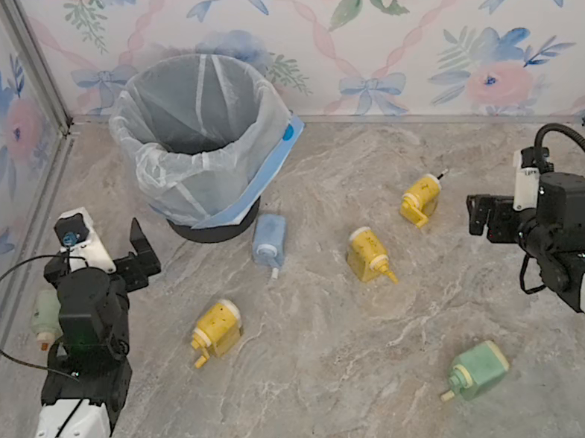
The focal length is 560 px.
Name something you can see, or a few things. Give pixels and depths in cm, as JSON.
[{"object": "yellow pencil sharpener", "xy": [217, 332], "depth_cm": 84.8}, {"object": "yellow pencil sharpener", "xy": [367, 255], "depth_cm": 93.2}, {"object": "blue pencil sharpener", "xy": [270, 231], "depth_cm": 95.9}, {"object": "clear trash bag blue band", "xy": [212, 132], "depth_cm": 103.1}, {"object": "black trash bin", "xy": [203, 236], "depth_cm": 103.4}]
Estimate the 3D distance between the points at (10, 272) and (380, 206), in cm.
68.4
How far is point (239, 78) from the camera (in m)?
0.940
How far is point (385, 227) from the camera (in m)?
1.060
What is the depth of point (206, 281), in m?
0.984
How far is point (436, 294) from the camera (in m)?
0.971
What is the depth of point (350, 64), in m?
1.161
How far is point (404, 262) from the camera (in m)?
1.011
